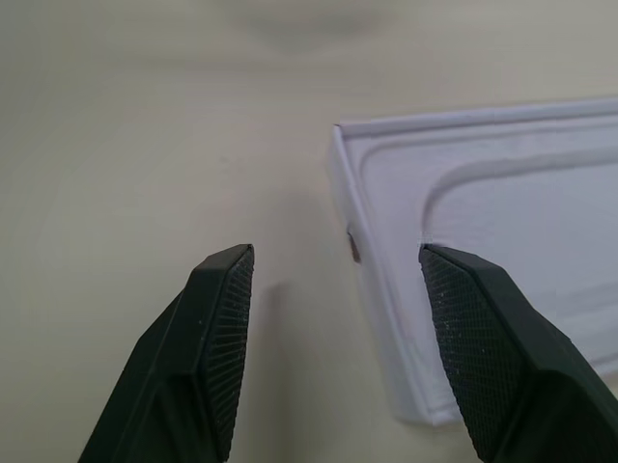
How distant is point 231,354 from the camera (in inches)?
2.90

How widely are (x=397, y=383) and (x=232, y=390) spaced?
0.150ft

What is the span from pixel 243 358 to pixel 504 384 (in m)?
0.053

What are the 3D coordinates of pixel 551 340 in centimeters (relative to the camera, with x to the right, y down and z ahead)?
(4.0, 1.8, 6.0)

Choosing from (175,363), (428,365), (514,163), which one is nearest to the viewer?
(175,363)

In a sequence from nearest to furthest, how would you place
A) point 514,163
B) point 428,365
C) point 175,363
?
point 175,363 < point 428,365 < point 514,163

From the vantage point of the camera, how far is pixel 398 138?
12.6 cm

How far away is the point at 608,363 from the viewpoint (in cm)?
10.7

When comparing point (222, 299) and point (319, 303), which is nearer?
point (222, 299)

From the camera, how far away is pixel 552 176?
0.139 metres

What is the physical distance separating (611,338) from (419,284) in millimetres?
60

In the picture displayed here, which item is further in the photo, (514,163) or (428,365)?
(514,163)

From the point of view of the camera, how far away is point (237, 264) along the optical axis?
8.4 centimetres

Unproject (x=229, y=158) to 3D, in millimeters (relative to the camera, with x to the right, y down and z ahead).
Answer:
(-25, -24, 127)

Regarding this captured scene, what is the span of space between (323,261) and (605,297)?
89 mm

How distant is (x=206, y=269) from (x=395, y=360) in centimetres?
5.5

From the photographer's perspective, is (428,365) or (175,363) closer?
(175,363)

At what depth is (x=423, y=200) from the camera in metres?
0.120

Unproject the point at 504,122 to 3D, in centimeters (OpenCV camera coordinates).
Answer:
(7.3, -4.0, 13.7)

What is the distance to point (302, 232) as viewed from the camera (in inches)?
4.75

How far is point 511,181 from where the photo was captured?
0.134 meters

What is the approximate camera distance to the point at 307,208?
12.4 cm

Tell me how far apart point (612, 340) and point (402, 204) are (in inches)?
2.83
